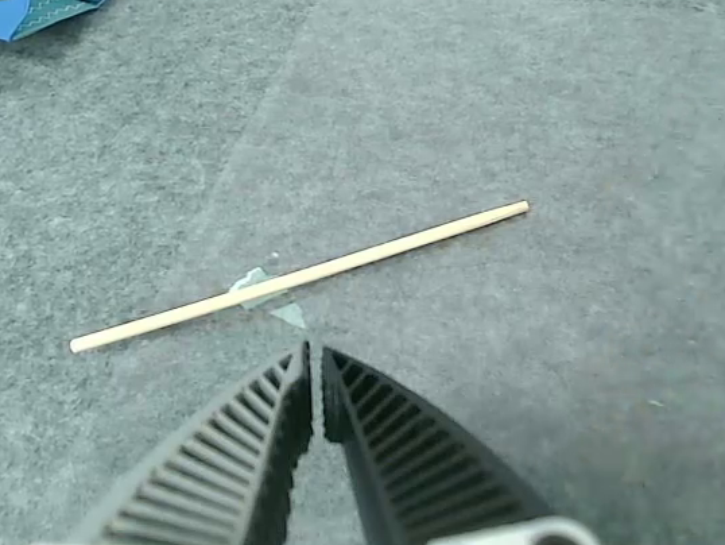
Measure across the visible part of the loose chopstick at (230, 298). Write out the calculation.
True size ≈ 19.3 cm
Opposite edges: (70, 348), (528, 206)
Size in pixels = √((528 - 70)² + (348 - 206)²) = 480 px
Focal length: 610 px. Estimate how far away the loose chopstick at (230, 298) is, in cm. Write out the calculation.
Distance from the camera = focal length × true size / size in pixels = 610 × 19.3 / 480 = 24.5 cm
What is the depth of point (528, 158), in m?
0.271
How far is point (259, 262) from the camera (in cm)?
25.6
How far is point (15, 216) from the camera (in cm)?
28.4
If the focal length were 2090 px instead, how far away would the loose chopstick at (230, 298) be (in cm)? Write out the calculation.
Distance from the camera = focal length × true size / size in pixels = 2090 × 19.3 / 480 = 84.0 cm
